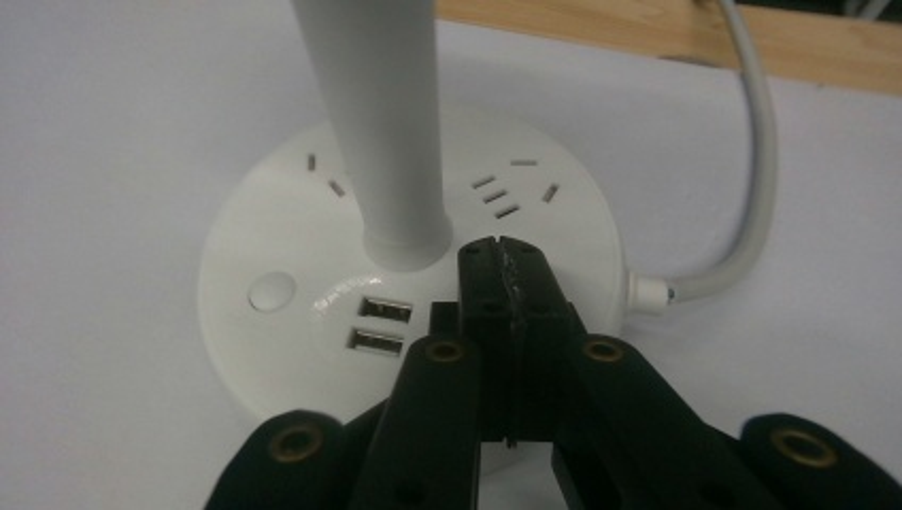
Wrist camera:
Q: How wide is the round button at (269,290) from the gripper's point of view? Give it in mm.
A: 12 millimetres.
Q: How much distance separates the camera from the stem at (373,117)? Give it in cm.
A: 8 centimetres.
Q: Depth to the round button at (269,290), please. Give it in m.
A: 0.12 metres.
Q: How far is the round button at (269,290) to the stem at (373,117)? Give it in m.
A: 0.06 metres.
